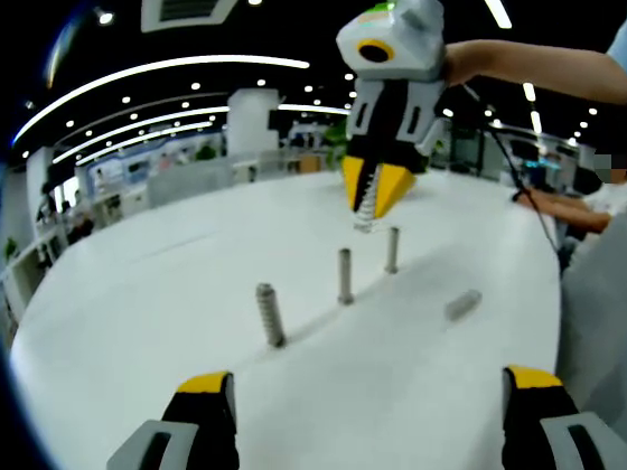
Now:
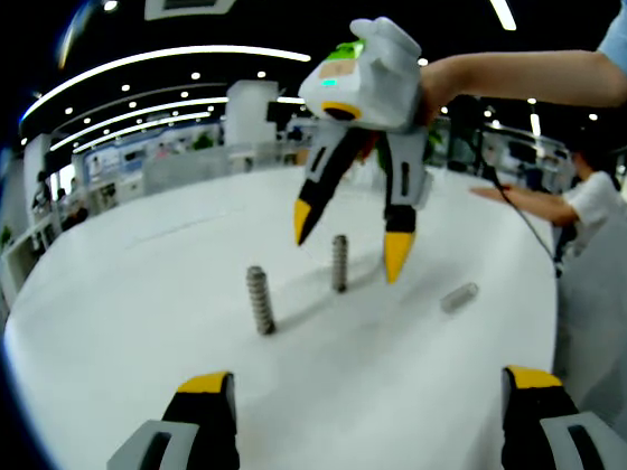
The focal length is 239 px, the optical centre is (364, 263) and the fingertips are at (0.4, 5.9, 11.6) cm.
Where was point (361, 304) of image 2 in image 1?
[366, 315]
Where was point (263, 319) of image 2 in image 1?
[272, 333]
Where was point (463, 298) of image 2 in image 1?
[466, 305]
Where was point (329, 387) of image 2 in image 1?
[336, 396]
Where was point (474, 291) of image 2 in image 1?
[477, 298]
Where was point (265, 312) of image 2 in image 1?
[275, 326]
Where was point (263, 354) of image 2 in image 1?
[273, 366]
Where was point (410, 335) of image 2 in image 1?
[414, 343]
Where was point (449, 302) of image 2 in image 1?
[453, 310]
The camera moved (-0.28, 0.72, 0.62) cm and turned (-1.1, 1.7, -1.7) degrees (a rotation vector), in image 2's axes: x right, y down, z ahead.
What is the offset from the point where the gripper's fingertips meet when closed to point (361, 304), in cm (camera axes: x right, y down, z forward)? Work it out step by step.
In image 1: (366, 315)
Lens distortion: small
Without the rotation = (366, 315) rotated by (1.1, -1.7, 1.7) degrees = (357, 310)
Shift in y = 310 − 304 = 6 px, too small to triangulate
Depth ≈ 22.1 cm
Right of the camera = (x − centre x) × depth ÷ focal length = (361 − 364) × 22.1 ÷ 239 = -0.3 cm
Down from the camera = (y − centre y) × depth ÷ focal length = (304 − 263) × 22.1 ÷ 239 = 3.8 cm
Offset = (right, down, depth) − fingertips = (-0.3, 3.8, 22.1) − (0.4, 5.9, 11.6) = (-0.7, -2.1, 10.5) cm
Between the fingers? no
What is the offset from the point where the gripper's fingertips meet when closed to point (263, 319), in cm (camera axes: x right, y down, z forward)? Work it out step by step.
In image 1: (272, 333)
Lens distortion: small
Without the rotation = (272, 333) rotated by (1.1, -1.7, 1.7) degrees = (262, 326)
Shift in y = 326 − 319 = 7 px, too small to triangulate
Depth ≈ 16.8 cm
Right of the camera ≈ -7.7 cm
Down from the camera ≈ 4.3 cm
Offset = (right, down, depth) − fingertips = (-7.7, 4.3, 16.8) − (0.4, 5.9, 11.6) = (-8.1, -1.6, 5.2) cm
Between the fingers? no
